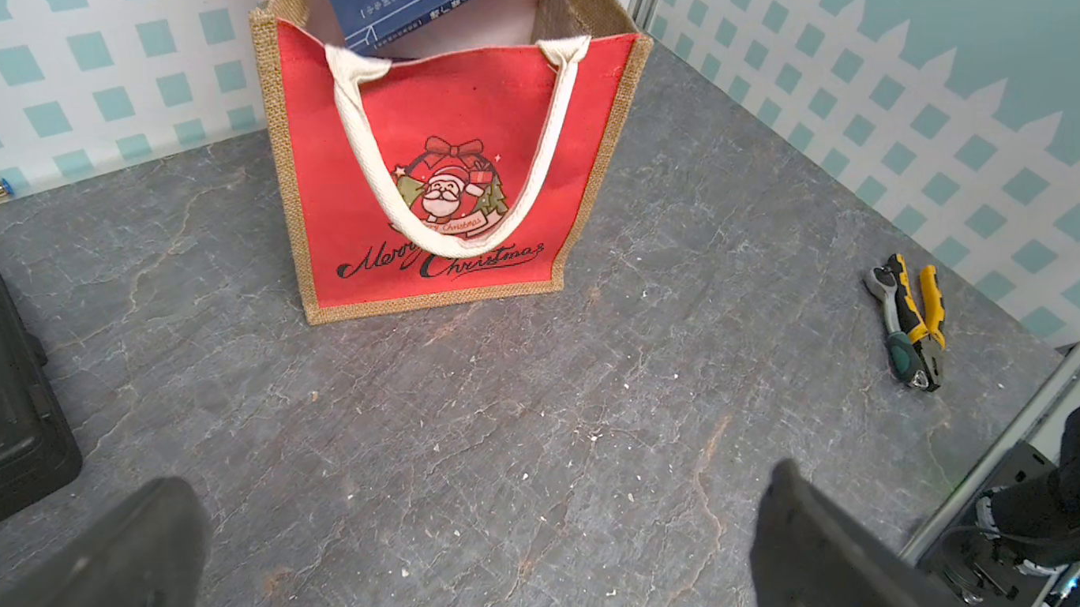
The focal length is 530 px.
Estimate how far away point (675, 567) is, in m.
0.406
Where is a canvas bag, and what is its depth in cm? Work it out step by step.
Pixel: (442, 160)
Opposite edges: (268, 117), (643, 66)
Size in the image = √((643 − 268)² + (117 − 66)²) = 378 px
Real size ≈ 24.1 cm
Depth = focal length × real size / size in the image = 530 × 24.1 / 378 = 33.8 cm
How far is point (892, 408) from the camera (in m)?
0.512
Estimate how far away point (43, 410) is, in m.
0.358
